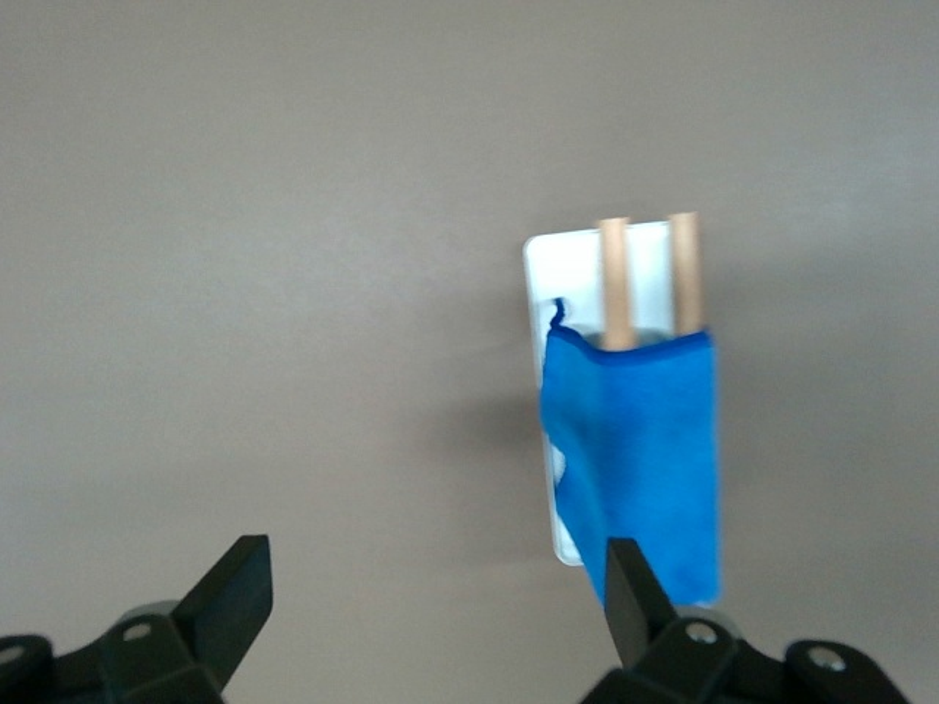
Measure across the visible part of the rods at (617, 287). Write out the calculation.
Actual size ≈ 6.2 cm
Opposite edges: (616, 219), (619, 349)
Apparent size = √((619 - 616)² + (349 - 219)²) = 130 px
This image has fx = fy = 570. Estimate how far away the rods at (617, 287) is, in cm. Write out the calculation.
Depth = focal length · actual size / apparent size = 570 · 6.2 / 130 = 27.2 cm
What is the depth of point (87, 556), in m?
0.453
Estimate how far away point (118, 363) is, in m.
0.429
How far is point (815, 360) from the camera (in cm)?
40.1
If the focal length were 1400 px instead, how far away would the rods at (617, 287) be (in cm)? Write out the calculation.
Depth = focal length · actual size / apparent size = 1400 · 6.2 / 130 = 66.8 cm
